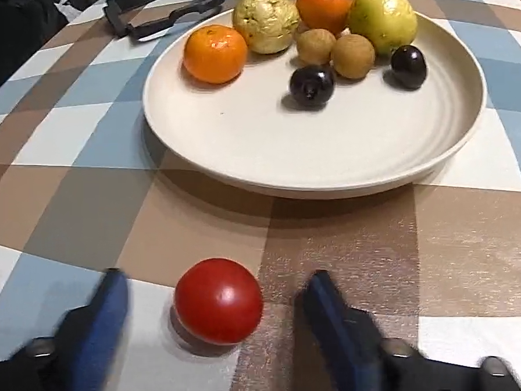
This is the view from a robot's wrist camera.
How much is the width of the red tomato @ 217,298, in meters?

Roughly 0.031 meters.

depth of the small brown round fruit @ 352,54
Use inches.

Roughly 7.4 inches.

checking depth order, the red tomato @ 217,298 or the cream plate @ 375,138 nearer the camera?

The red tomato.

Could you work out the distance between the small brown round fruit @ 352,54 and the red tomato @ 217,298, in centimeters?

Roughly 15.9 centimeters.

